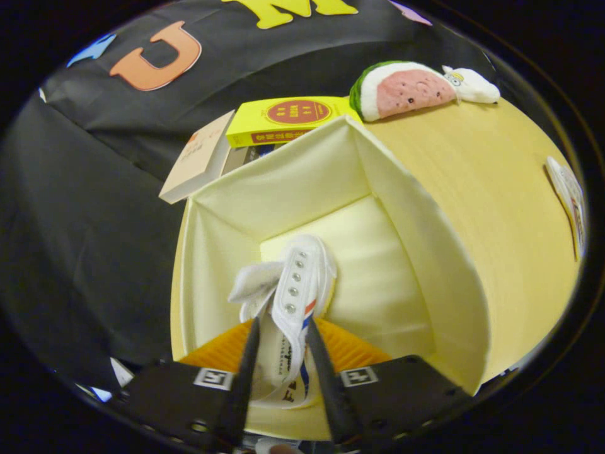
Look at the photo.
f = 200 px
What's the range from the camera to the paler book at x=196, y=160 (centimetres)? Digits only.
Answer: 36.3
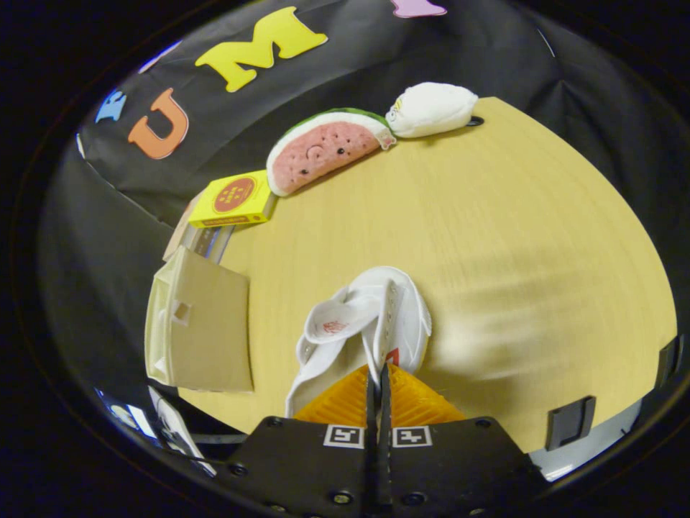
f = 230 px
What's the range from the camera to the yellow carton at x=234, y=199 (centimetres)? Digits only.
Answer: 55.8
